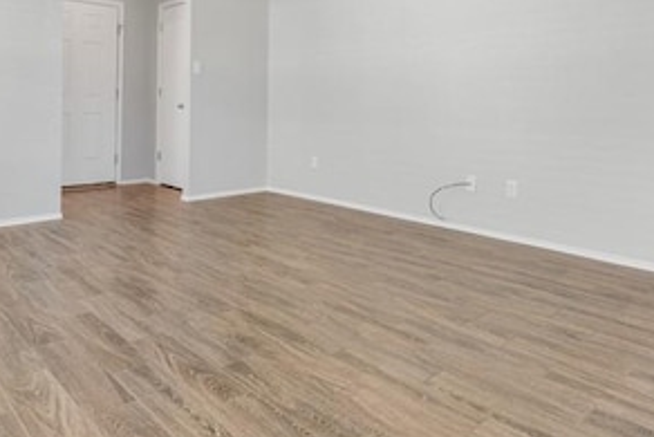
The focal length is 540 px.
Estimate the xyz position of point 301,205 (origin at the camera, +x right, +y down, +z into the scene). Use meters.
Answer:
(-0.27, -0.19, 5.59)

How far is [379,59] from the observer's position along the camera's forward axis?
499 centimetres

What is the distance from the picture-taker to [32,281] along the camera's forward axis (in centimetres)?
324

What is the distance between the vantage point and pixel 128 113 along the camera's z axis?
21.8ft

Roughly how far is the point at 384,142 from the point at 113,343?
10.7 ft

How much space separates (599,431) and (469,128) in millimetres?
2860

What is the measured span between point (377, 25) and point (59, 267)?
11.0 feet

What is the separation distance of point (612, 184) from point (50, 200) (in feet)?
14.4

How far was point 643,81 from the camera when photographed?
3.46m

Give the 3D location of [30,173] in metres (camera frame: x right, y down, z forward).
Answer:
(-2.50, -0.41, 4.54)

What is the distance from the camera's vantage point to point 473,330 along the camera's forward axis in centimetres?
272

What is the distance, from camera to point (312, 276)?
11.3 ft

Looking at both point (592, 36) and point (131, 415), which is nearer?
point (131, 415)

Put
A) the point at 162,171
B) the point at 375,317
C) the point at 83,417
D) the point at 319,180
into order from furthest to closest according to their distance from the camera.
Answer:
the point at 162,171
the point at 319,180
the point at 375,317
the point at 83,417

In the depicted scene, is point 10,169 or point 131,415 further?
point 10,169

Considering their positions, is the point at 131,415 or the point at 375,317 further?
the point at 375,317

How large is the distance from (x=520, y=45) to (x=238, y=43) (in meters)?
3.13

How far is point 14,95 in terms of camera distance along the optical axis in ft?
14.1

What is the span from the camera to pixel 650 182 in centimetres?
355

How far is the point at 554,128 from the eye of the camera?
393 cm

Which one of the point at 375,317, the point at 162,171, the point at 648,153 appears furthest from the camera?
the point at 162,171

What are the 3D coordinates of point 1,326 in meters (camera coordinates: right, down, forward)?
(-1.52, 0.47, 2.64)

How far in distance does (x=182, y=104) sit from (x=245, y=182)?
1.14 metres
